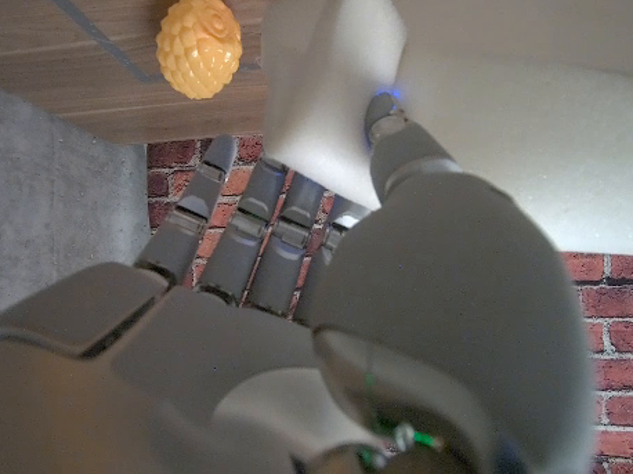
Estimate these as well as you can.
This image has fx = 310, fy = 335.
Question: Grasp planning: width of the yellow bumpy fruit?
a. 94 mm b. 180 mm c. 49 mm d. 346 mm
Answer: a

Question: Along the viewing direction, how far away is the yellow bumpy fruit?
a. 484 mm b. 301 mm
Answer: b

